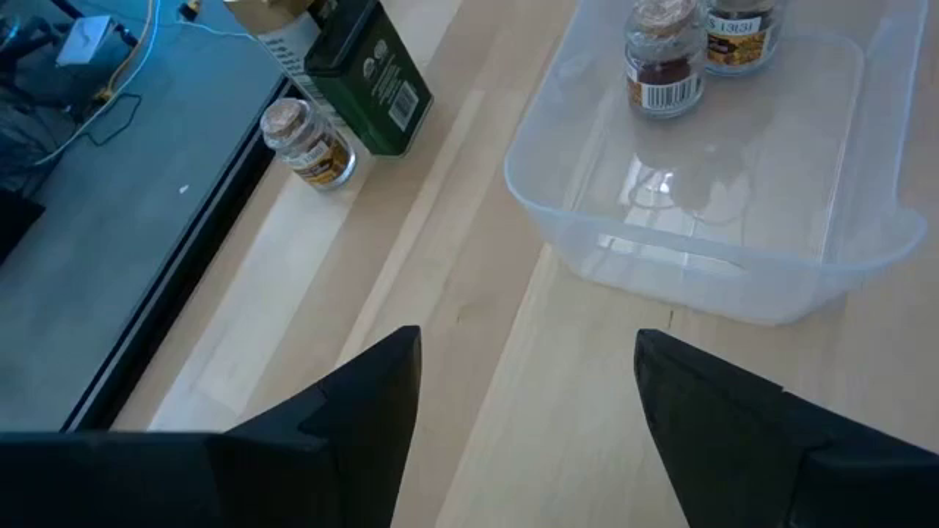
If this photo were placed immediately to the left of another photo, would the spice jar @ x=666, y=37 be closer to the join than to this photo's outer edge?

yes

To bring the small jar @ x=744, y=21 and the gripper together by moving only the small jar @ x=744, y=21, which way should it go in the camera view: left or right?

left

